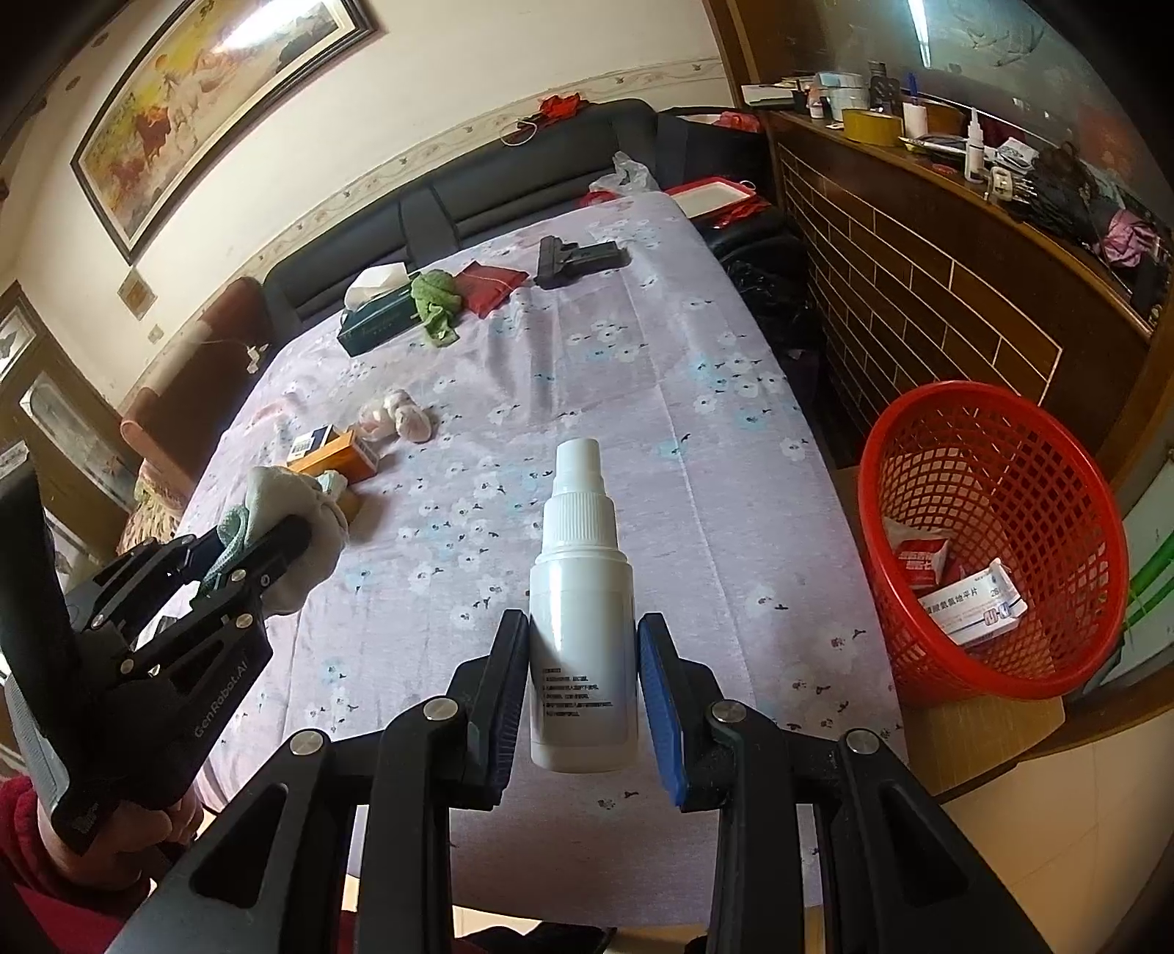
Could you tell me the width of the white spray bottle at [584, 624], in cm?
2.7 cm
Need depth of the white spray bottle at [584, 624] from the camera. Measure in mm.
107 mm
